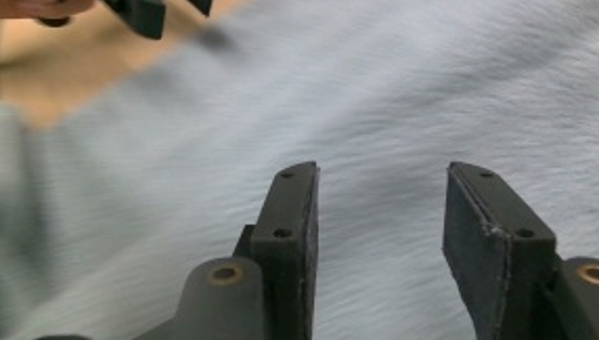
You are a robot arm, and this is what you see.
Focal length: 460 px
### How much distance separates the camera from the point at (195,116)? Round it.
26 cm.

### How much distance separates the camera from the point at (553,78)? Round it.
18 cm.

### How much distance separates the camera from the point at (319,292)? Round it.
17 cm.

### How much distance separates the camera from the point at (164,143)? Round it.
25 cm.

